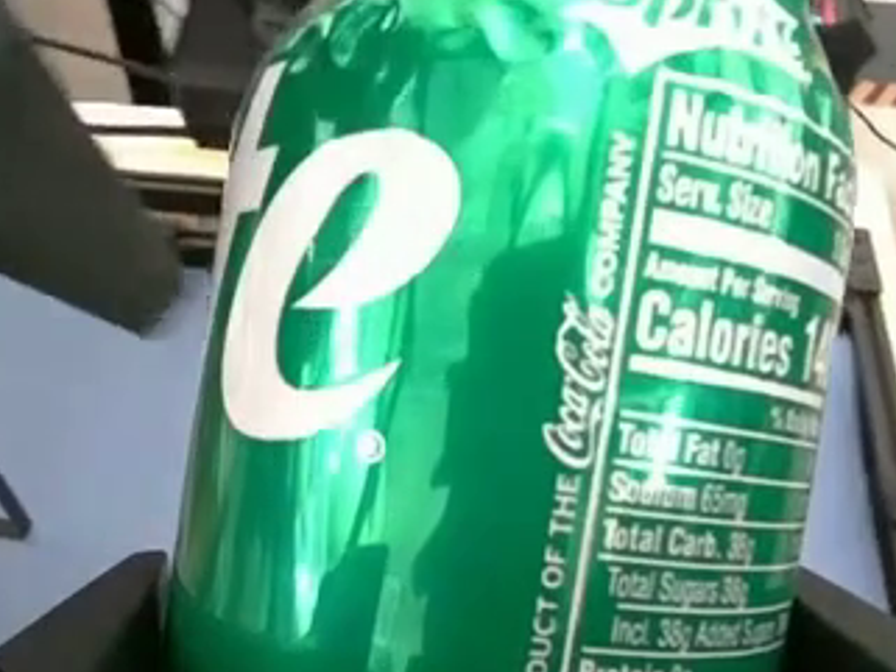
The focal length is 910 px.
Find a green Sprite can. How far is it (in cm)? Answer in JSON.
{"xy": [540, 213], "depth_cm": 7.1}
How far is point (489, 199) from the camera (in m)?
0.071
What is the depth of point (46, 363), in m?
0.565
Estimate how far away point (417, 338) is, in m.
0.073
